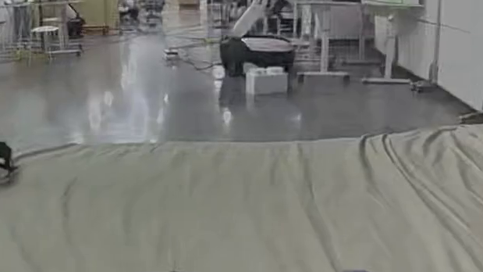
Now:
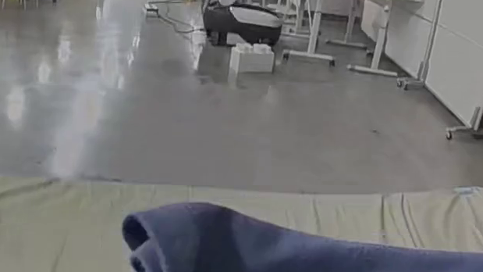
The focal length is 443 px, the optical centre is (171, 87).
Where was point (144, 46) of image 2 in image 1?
[166, 84]
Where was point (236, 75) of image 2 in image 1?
[252, 97]
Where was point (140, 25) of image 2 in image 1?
[162, 70]
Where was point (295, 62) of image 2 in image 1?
[310, 81]
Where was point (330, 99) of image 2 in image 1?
[346, 109]
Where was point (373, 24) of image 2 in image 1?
[383, 39]
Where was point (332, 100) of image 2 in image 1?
[348, 110]
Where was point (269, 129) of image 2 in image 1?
[287, 138]
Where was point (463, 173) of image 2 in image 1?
hidden
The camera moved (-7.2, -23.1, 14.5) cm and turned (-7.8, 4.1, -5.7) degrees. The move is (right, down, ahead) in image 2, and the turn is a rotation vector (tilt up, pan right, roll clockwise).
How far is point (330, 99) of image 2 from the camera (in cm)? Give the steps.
In image 1: (346, 109)
Lens distortion: too large to triangulate
Depth ≈ 296.4 cm
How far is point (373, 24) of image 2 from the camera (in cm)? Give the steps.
In image 1: (383, 39)
Lens distortion: too large to triangulate
Depth ≈ 430.1 cm
